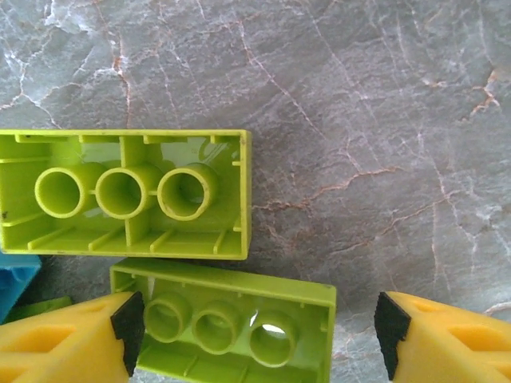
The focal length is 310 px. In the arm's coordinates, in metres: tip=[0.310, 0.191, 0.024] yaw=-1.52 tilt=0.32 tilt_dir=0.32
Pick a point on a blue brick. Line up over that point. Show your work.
Blue brick: pixel (14, 279)
Going straight down, the gripper lands at: (259, 306)
Gap right in the image ≈ -0.072 m
Gap up in the image ≈ 0.009 m
Image right, in the arm's axes = (cos(yaw), sin(yaw)) = (cos(-1.52), sin(-1.52)) = (0.051, -0.999)
Image up, in the arm's axes = (-sin(yaw), cos(yaw)) = (0.999, 0.051)
Move = gap right × image right + gap up × image up = -0.072 × (0.051, -0.999) + 0.009 × (0.999, 0.051) = (0.005, 0.072) m
Goal = tip + move = (0.310, 0.191) + (0.005, 0.072) = (0.315, 0.263) m
Distance to move = √(0.005² + 0.072²) = 0.072 m
Lined up to begin with (within 0.02 m)? 0.072 ≥ 0.02, so no
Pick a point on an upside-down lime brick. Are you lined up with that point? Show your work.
Upside-down lime brick: pixel (239, 319)
Going straight down, the gripper lands at: (259, 306)
Gap right in the image ≈ -0.005 m
Gap up in the image ≈ -0.002 m
Image right, in the arm's axes = (cos(yaw), sin(yaw)) = (cos(-1.52), sin(-1.52)) = (0.051, -0.999)
Image up, in the arm's axes = (-sin(yaw), cos(yaw)) = (0.999, 0.051)
Move = gap right × image right + gap up × image up = -0.005 × (0.051, -0.999) + (-0.002) × (0.999, 0.051) = (-0.002, 0.005) m
Goal = tip + move = (0.310, 0.191) + (-0.002, 0.005) = (0.308, 0.196) m
Distance to move = √((-0.002)² + 0.005²) = 0.005 m
Lined up (within 0.02 m)? 0.005 < 0.02, so yes
